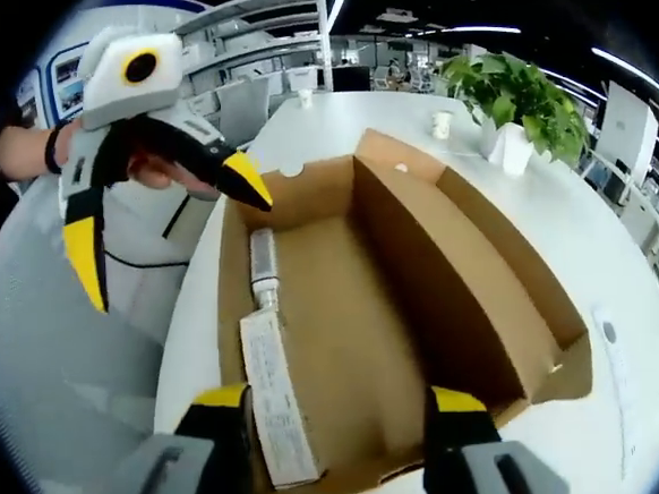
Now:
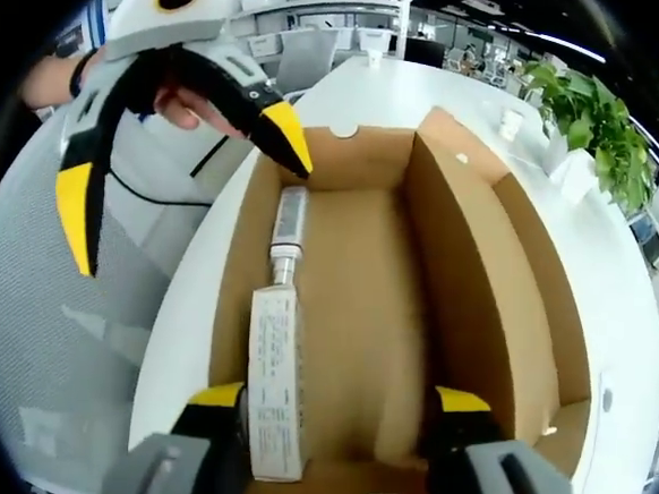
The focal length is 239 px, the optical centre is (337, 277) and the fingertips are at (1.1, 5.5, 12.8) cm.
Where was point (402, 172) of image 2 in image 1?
[351, 195]
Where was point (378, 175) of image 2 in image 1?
[331, 202]
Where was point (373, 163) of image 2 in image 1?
[323, 193]
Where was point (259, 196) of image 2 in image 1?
[233, 240]
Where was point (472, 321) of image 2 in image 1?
[450, 308]
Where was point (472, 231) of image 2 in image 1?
[428, 231]
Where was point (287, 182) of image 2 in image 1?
[252, 228]
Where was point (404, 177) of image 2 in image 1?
[354, 199]
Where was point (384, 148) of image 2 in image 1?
[330, 178]
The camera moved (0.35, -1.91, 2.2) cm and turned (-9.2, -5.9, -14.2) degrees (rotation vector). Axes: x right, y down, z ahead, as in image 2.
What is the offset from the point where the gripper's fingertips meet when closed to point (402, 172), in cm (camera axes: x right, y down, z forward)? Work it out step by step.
In image 1: (351, 195)
Lens distortion: too large to triangulate
Depth ~ 25.0 cm
Right of the camera ~ 7.5 cm
Down from the camera ~ -12.1 cm
Offset = (right, down, depth) - fingertips = (7.5, -12.1, 25.0) - (1.1, 5.5, 12.8) = (6.4, -17.6, 12.2) cm
Is that point where the fingertips would close? no
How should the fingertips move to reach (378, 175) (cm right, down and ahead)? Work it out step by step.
In image 1: (331, 202)
Lens distortion: too large to triangulate
Depth ~ 25.5 cm
Right of the camera ~ 4.8 cm
Down from the camera ~ -11.8 cm
Offset = (right, down, depth) - fingertips = (4.8, -11.8, 25.5) - (1.1, 5.5, 12.8) = (3.7, -17.3, 12.7) cm
Is that point where the fingertips would close? no
